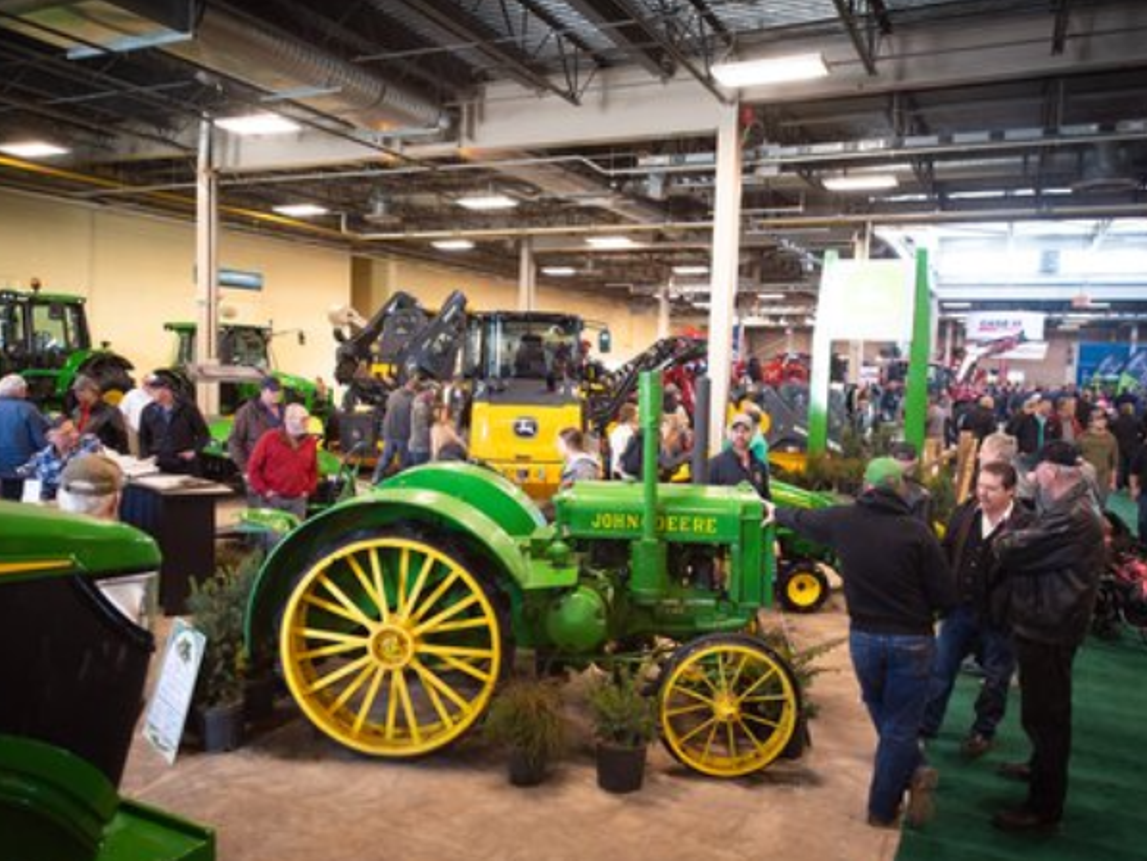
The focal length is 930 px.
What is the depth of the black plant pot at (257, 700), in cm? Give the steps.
Endpoints: (259, 674), (259, 721)
Actual span ≈ 22.1 cm
Span in the image = 721 − 674 = 47 px
Depth = focal length × actual span / span in the image = 930 × 22.1 / 47 = 437.3 cm
